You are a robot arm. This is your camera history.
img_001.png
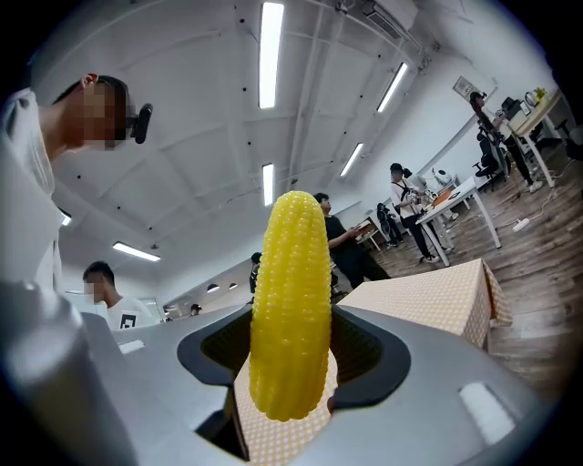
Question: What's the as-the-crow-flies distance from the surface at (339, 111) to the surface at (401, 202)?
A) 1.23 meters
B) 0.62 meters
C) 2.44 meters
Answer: C

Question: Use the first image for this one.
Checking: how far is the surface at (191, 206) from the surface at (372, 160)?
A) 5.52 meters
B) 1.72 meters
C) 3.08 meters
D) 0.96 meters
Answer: A

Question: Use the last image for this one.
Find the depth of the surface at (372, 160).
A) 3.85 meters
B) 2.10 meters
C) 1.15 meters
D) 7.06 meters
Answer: A

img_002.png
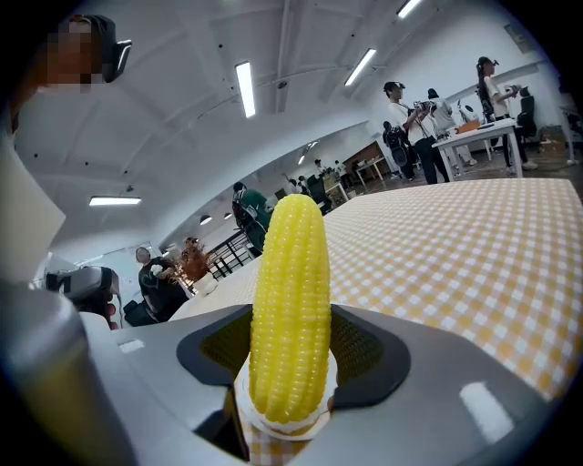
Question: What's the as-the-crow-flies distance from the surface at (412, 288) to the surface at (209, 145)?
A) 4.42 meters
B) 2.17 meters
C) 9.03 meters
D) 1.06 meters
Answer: A

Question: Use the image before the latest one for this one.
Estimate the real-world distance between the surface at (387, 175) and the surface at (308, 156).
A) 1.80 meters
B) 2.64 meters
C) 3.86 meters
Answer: B

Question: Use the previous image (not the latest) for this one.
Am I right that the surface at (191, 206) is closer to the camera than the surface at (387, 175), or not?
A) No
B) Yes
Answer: B

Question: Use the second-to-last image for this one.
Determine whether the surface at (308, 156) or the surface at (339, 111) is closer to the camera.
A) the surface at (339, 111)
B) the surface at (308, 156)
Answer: A

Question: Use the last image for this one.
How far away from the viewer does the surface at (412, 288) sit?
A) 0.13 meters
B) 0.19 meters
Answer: A

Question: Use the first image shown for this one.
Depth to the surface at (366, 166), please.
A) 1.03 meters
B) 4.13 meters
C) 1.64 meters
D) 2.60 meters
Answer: B

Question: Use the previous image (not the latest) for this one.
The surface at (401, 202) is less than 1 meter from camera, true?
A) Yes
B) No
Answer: B

